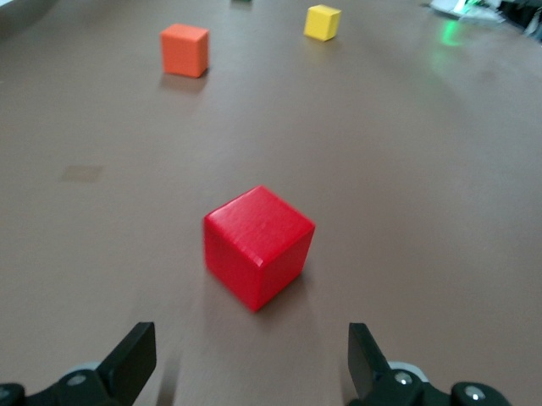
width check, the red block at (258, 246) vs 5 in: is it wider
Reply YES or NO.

NO

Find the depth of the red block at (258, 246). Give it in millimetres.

180

